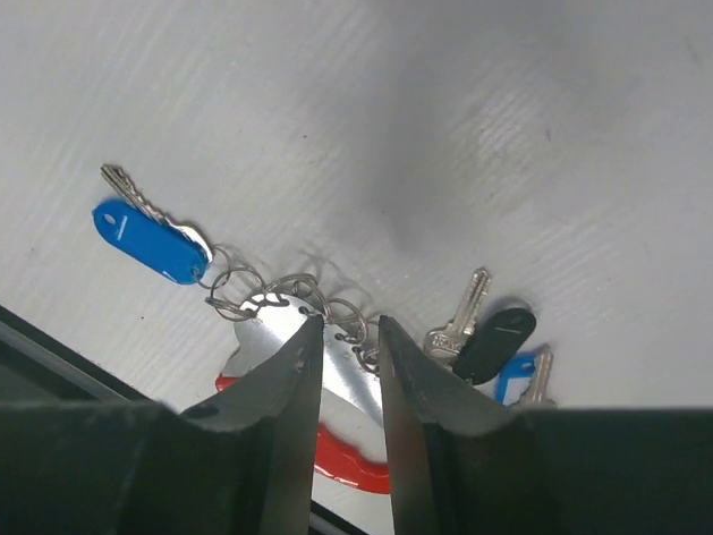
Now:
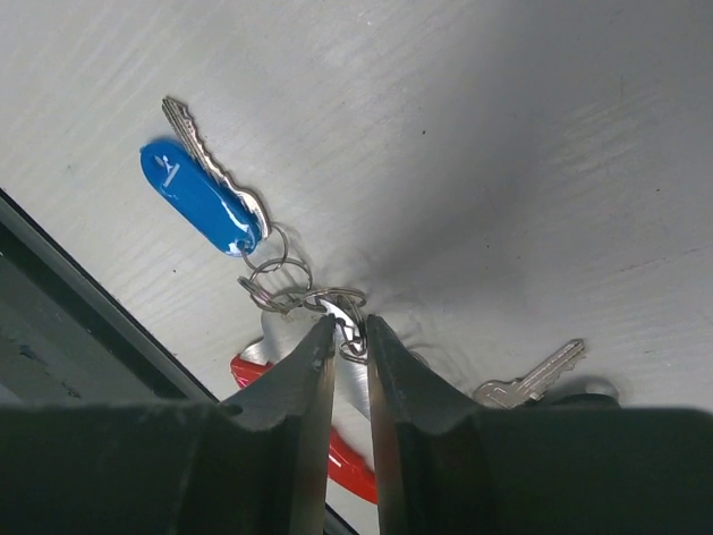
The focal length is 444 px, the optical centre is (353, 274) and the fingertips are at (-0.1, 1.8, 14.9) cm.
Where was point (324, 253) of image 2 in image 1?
[264, 257]
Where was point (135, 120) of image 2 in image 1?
[82, 191]
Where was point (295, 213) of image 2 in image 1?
[229, 231]
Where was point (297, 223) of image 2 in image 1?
[233, 239]
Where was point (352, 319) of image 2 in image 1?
[313, 305]
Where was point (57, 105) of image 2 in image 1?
[14, 198]
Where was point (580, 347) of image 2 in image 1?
[485, 275]
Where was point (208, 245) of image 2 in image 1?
[165, 282]
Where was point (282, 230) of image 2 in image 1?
[223, 249]
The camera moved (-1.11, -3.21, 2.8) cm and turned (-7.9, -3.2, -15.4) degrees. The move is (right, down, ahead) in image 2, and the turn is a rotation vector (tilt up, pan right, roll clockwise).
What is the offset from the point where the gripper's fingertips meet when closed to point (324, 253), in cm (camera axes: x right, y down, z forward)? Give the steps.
Match in image 1: (264, 257)
Lens distortion: small
Without the rotation = (264, 257) rotated by (7.9, 3.2, 15.4) degrees = (304, 176)
Disparity in y = 176 − 253 = -77 px
Pixels from centre = 176 − 274 = -98 px
Depth = (focal length × move down − pixels from centre × move ahead) / disparity = (444 × (-3.21) − (-98) × 2.8) / (-77) = (-1425.24 − (-274.4)) / (-77) = -1150.84 / (-77) = 14.9 cm
Right of the camera = (x − centre x) × depth / focal length = (324 − 353) × 14.9 / 444 = -1.0 cm
Down from the camera = (y − centre y) × depth / focal length = (253 − 274) × 14.9 / 444 = -0.7 cm
From the fingertips = (right, down, depth) − fingertips = (-1.0, -0.7, 14.9) − (-0.1, 1.8, 14.9) = (-0.9, -2.5, 0.0) cm
Is that point where the fingertips would close? no
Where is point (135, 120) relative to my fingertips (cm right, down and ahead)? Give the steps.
Match in image 1: (82, 191)
Lens distortion: small
Without the rotation = (82, 191) rotated by (7.9, 3.2, 15.4) degrees = (143, 62)
Disparity in y = 62 − 120 = -58 px
Pixels from centre = 62 − 274 = -212 px
Depth = (focal length × move down − pixels from centre × move ahead) / disparity = (444 × (-3.21) − (-212) × 2.8) / (-58) = (-1425.24 − (-593.6)) / (-58) = -831.64 / (-58) = 14.3 cm
Right of the camera = (x − centre x) × depth / focal length = (135 − 353) × 14.3 / 444 = -7.0 cm
Down from the camera = (y − centre y) × depth / focal length = (120 − 274) × 14.3 / 444 = -5.0 cm
From the fingertips = (right, down, depth) − fingertips = (-7.0, -5.0, 14.3) − (-0.1, 1.8, 14.9) = (-6.9, -6.8, -0.6) cm
Is that point where the fingertips would close? no
